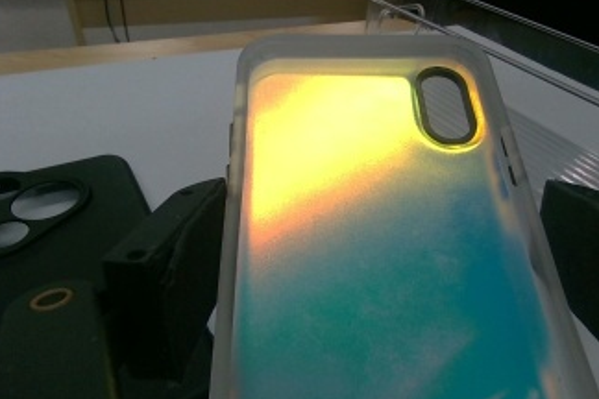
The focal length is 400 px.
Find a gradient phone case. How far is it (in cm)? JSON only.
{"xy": [394, 318], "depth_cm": 7.6}
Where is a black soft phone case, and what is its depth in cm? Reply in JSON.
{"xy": [60, 250], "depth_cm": 17.7}
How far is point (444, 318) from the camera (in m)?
0.075
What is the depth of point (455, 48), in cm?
10.8
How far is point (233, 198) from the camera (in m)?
0.087
